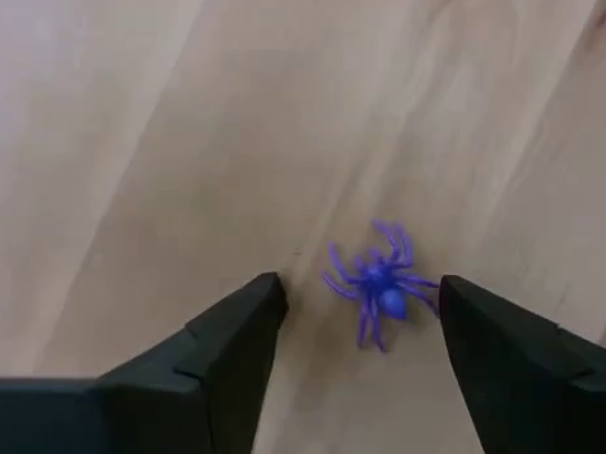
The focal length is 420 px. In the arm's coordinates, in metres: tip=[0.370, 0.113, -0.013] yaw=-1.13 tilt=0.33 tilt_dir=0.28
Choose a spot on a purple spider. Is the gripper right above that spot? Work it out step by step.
Purple spider: pixel (378, 284)
Where the gripper would land: (364, 297)
Error right in the picture ≈ 0.003 m
Error up in the picture ≈ 0.003 m
Picture right, in the arm's axes = (cos(yaw), sin(yaw)) = (cos(-1.13), sin(-1.13)) = (0.427, -0.904)
Picture up, in the arm's axes = (-sin(yaw), cos(yaw)) = (0.904, 0.427)
Move = error right × picture right + error up × picture up = 0.003 × (0.427, -0.904) + 0.003 × (0.904, 0.427) = (0.004, -0.001) m
New position = tip + move = (0.370, 0.113) + (0.004, -0.001) = (0.374, 0.112) m
Length of the move = √(0.004² + (-0.001)²) = 0.004 m
Lined up (within 0.02 m)? 0.004 < 0.02, so yes
